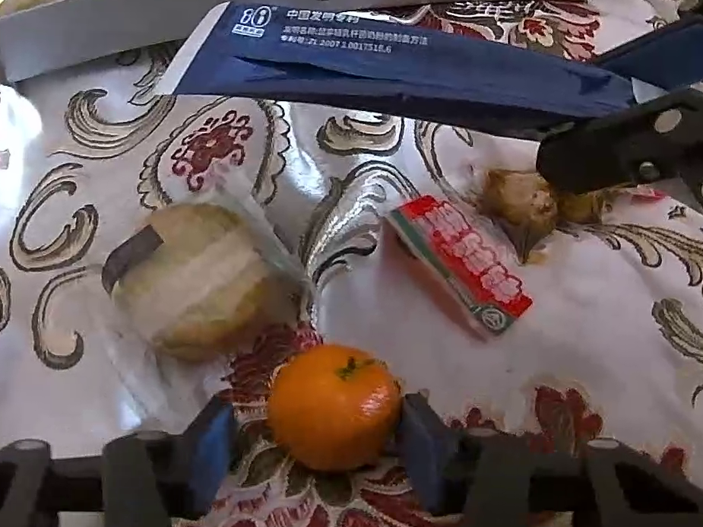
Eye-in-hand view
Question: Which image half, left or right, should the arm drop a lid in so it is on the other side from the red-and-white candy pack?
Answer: left

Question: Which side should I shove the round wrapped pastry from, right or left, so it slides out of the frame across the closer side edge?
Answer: right

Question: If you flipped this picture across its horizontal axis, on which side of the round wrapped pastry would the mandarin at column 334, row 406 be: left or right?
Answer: right

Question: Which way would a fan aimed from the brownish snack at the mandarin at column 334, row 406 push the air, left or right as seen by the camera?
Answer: left

